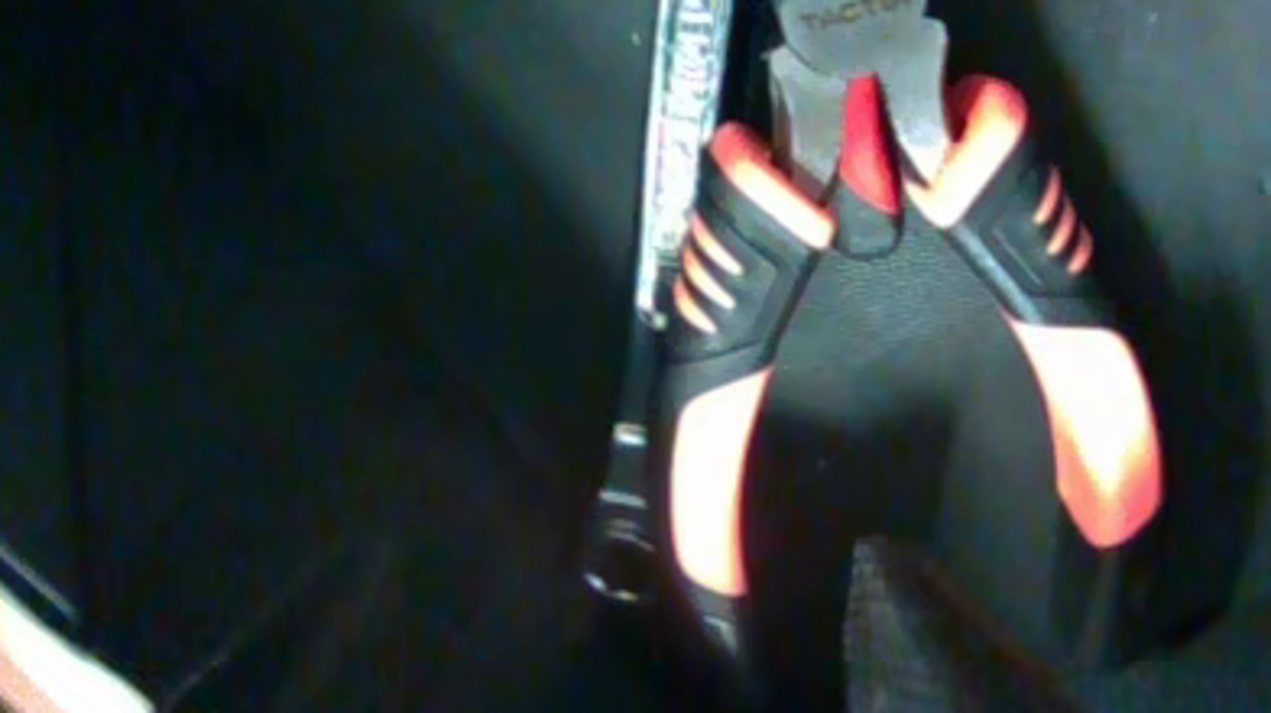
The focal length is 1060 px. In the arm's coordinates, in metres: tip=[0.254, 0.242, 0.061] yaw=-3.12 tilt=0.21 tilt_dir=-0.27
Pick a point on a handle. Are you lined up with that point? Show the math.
Handle: at (757, 225)
Where the gripper would land: (692, 354)
Error right in the picture ≈ 0.007 m
Error up in the picture ≈ 0.020 m
Picture right, in the arm's axes = (cos(yaw), sin(yaw)) = (cos(-3.12), sin(-3.12)) = (-1.000, -0.022)
Picture up, in the arm's axes = (-sin(yaw), cos(yaw)) = (0.022, -1.000)
Move = error right · picture right + error up · picture up = 0.007 · (-1.000, -0.022) + 0.020 · (0.022, -1.000) = (-0.007, -0.020) m
Target = tip + move = (0.254, 0.242) + (-0.007, -0.020) = (0.247, 0.222) m
Distance to move = √((-0.007)² + (-0.020)²) = 0.021 m
Lined up (within 0.02 m)? 0.021 ≥ 0.02, so no
